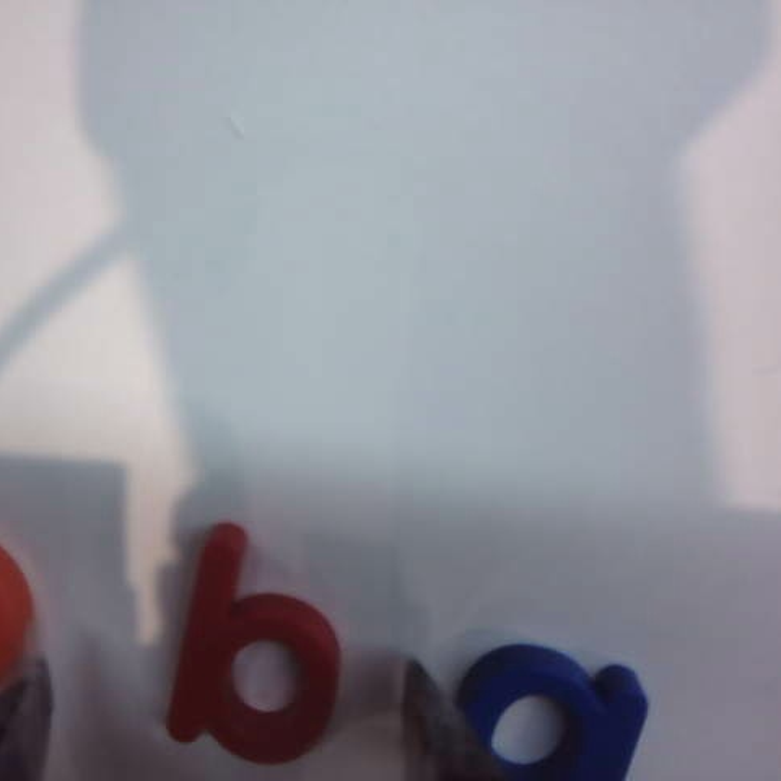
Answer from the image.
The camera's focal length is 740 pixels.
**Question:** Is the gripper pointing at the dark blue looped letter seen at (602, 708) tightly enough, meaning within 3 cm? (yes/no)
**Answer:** No

